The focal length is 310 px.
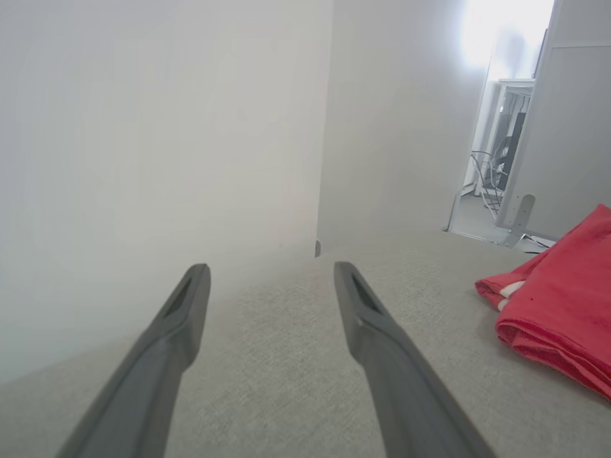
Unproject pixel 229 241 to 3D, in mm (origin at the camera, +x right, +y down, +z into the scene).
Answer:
(-117, 19, 478)

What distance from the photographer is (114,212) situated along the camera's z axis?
1.123ft

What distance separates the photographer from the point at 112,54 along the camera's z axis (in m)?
0.294

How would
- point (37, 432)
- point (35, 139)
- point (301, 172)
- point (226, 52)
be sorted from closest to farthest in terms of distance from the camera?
point (37, 432) → point (35, 139) → point (226, 52) → point (301, 172)

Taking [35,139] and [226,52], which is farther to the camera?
[226,52]

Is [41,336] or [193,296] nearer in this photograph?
[193,296]

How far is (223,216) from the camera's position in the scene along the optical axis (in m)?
0.459

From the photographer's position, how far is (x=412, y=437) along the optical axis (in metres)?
0.058

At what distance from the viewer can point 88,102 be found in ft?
0.958

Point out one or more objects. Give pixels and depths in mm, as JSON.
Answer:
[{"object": "pale wall", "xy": [62, 158], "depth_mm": 291}]

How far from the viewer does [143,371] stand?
0.208 feet

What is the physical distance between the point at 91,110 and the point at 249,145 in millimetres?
214

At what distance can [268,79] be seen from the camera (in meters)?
0.453

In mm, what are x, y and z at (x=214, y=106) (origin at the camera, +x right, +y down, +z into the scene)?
(-119, -163, 400)

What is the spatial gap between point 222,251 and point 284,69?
29.7 cm

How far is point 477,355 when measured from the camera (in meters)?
0.248

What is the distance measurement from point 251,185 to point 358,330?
42.5 cm

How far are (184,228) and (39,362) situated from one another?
221 mm
